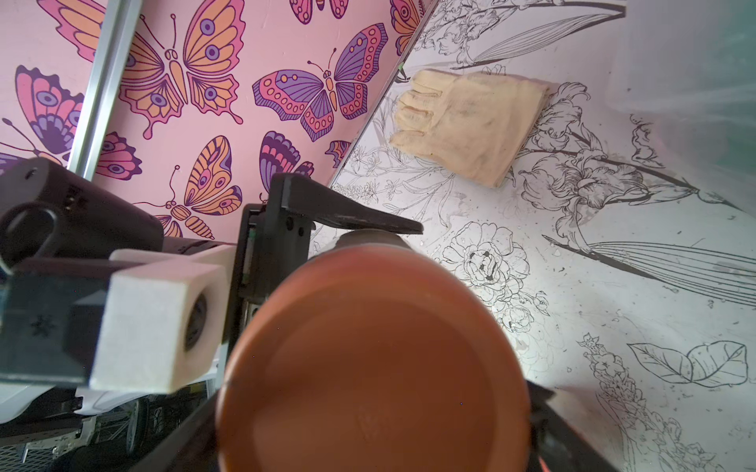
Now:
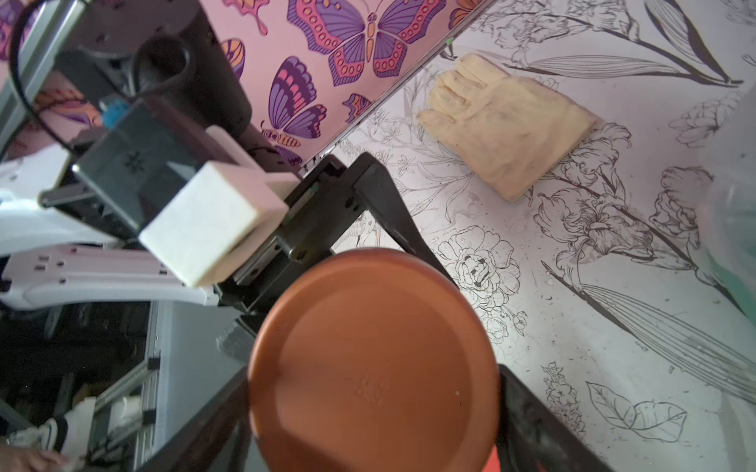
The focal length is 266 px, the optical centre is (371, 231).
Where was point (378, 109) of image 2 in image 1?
[356, 147]
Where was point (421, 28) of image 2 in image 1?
[373, 65]
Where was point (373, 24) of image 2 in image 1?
[329, 79]
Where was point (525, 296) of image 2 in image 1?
[538, 275]
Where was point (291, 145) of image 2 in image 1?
hidden
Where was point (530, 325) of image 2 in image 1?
[552, 303]
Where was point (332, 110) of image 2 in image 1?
[318, 162]
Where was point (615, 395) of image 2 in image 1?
[662, 350]
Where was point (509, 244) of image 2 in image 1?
[506, 228]
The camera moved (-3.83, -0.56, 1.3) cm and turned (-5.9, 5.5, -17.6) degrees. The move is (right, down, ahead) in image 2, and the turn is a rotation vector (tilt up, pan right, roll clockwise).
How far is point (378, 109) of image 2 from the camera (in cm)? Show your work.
Same point in image 1: (356, 147)
Lens distortion: small, but non-square pixels can throw off triangulation
Depth ≈ 53.9 cm
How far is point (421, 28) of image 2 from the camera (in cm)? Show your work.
Same point in image 1: (373, 65)
Lens distortion: small, but non-square pixels can throw off triangulation
Depth ≈ 53.4 cm
